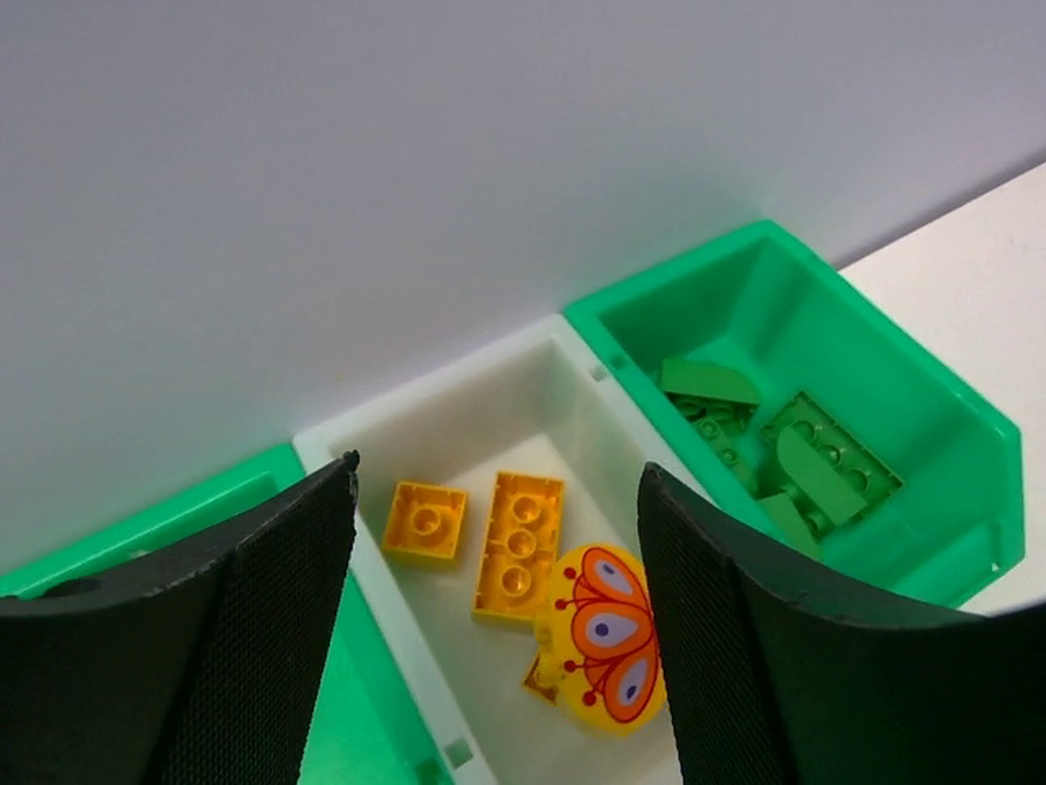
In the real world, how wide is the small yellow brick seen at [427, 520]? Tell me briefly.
Roughly 3.3 centimeters.
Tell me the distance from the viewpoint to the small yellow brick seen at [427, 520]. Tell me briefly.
Depth: 28.4 centimeters.
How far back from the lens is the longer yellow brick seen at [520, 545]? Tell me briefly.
Approximately 27.7 centimeters.
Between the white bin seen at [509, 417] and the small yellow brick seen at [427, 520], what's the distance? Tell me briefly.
About 5.9 centimeters apart.
